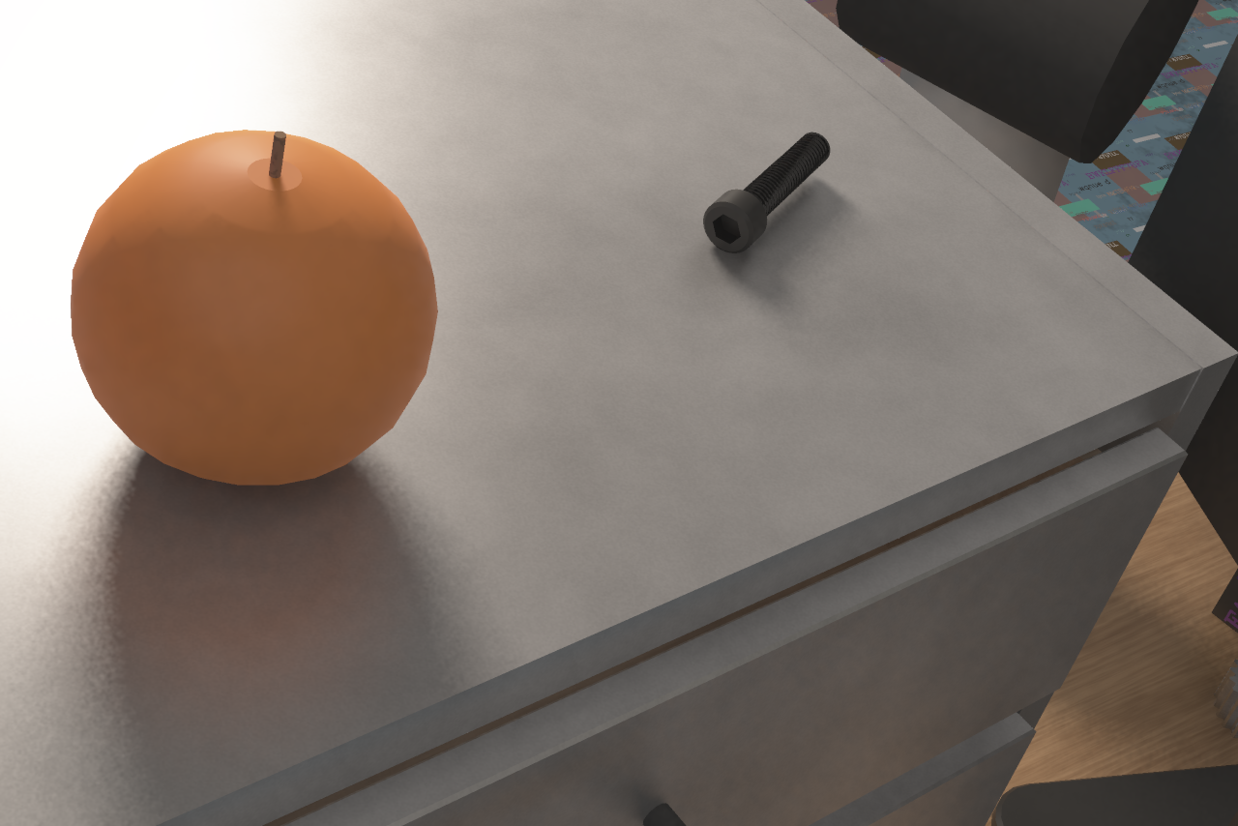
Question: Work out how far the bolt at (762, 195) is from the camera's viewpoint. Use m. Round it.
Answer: 0.58 m

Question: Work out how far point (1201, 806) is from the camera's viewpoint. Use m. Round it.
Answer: 0.98 m

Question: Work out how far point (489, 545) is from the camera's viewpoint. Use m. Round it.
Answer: 0.47 m

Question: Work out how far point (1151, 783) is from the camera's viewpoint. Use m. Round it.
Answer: 0.98 m

